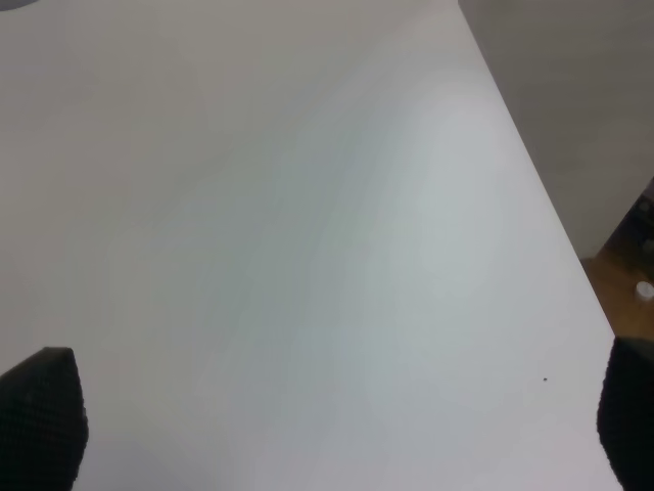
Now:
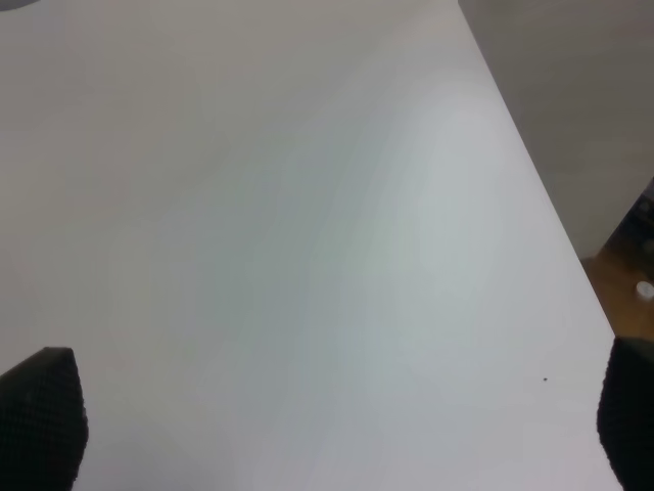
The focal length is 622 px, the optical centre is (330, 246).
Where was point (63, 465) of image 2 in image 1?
on the gripper
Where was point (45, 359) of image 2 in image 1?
on the gripper
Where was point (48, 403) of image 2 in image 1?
on the gripper
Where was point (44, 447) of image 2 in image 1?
on the gripper
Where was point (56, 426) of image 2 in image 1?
on the gripper
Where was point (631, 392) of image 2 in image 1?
on the gripper
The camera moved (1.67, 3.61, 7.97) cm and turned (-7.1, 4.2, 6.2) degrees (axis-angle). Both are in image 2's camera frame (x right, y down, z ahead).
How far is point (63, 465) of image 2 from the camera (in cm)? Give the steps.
Match in image 1: it moves with the camera, so can't triangulate
Depth ≈ 11.2 cm
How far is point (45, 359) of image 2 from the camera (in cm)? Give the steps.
Match in image 1: it moves with the camera, so can't triangulate
Depth ≈ 11.1 cm
